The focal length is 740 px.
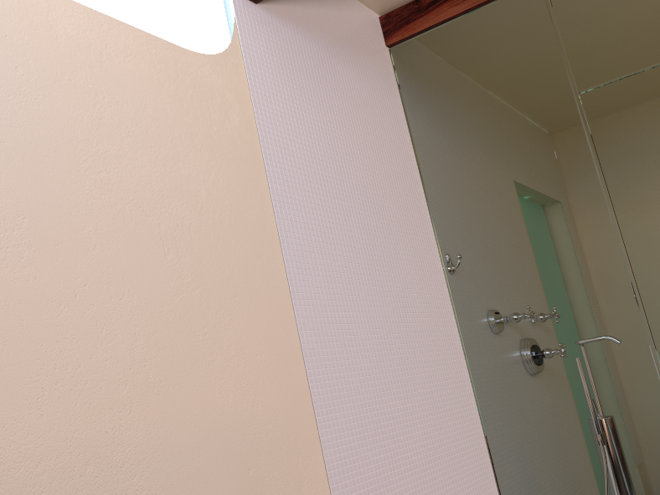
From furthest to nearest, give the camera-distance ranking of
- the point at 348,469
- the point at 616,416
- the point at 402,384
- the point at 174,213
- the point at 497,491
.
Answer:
the point at 497,491 → the point at 616,416 → the point at 402,384 → the point at 348,469 → the point at 174,213

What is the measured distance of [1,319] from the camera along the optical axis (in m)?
1.27

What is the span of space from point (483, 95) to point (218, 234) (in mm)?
1513

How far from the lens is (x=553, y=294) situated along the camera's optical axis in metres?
2.70

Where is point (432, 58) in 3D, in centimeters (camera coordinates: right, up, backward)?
(42, 78, -308)

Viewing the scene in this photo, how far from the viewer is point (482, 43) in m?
2.97

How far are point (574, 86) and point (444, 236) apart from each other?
2029 mm

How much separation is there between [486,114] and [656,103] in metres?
0.61

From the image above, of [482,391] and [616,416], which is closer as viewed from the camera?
[616,416]

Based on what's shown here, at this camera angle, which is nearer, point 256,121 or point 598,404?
point 256,121

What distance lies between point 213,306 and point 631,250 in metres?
1.55

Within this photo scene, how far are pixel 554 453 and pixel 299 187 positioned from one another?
4.45 ft

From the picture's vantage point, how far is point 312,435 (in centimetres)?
192

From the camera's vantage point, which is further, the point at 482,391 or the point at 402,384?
the point at 482,391

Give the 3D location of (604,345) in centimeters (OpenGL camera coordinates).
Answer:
(95, -34, -259)

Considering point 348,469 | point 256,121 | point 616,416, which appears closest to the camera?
point 348,469

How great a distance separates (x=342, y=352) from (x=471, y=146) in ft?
3.85

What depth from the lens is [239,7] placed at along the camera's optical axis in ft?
7.51

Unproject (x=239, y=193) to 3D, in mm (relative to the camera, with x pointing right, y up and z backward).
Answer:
(-239, 142, -1973)

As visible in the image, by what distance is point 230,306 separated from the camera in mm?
1795

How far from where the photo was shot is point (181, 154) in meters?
1.82

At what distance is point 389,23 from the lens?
10.5 feet

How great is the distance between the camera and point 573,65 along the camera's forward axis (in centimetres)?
276
